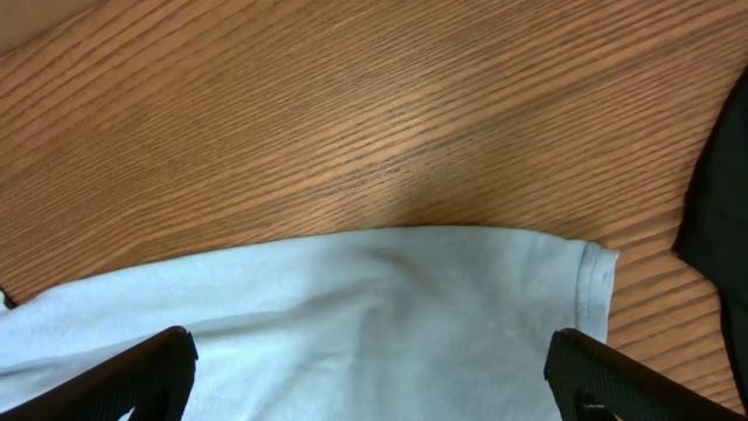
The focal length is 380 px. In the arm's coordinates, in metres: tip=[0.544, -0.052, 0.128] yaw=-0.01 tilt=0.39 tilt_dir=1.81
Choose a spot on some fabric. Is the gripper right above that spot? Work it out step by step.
Fabric: at (390, 323)
Going straight down, the gripper lands at: (393, 256)
Error right in the image ≈ -0.002 m
Error up in the image ≈ -0.040 m
Image right, in the arm's axes = (cos(yaw), sin(yaw)) = (cos(-0.01), sin(-0.01)) = (1.000, -0.010)
Image up, in the arm's axes = (-sin(yaw), cos(yaw)) = (0.010, 1.000)
Move = error right × image right + error up × image up = -0.002 × (1.000, -0.010) + (-0.040) × (0.010, 1.000) = (-0.002, -0.040) m
Goal = tip + move = (0.544, -0.052) + (-0.002, -0.040) = (0.542, -0.092) m
Length of the move = √((-0.002)² + (-0.040)²) = 0.040 m
Lined up (within 0.02 m)? 0.040 ≥ 0.02, so no
